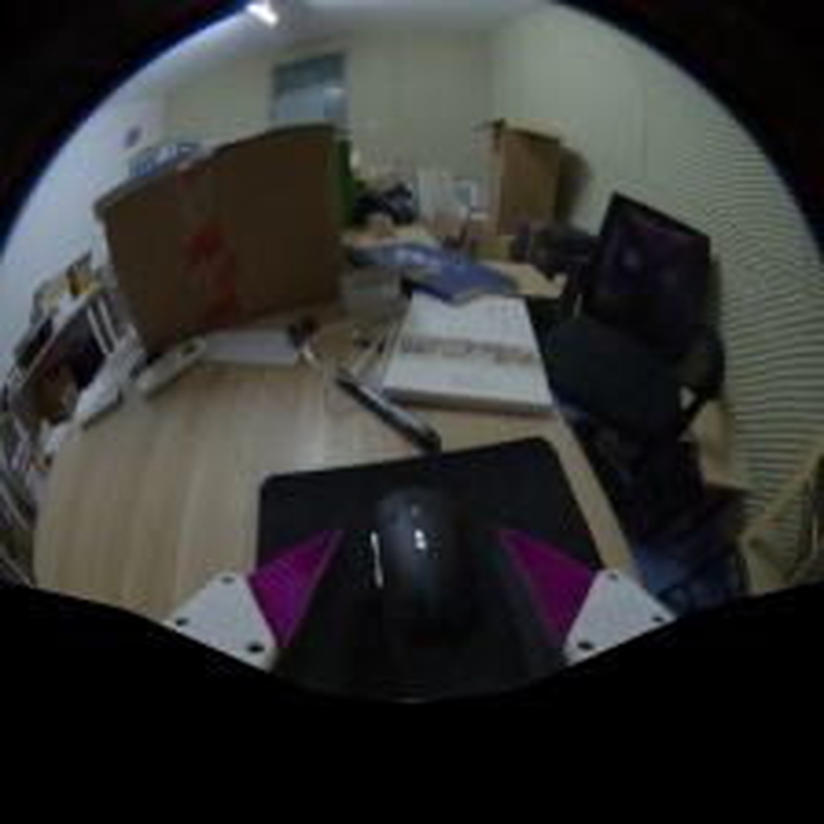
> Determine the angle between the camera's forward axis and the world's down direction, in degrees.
45
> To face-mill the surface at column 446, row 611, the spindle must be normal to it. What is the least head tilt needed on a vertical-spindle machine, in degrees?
25
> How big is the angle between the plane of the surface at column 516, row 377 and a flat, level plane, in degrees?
1
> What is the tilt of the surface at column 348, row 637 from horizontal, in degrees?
0
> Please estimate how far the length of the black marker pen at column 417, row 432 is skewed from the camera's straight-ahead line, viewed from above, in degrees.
45
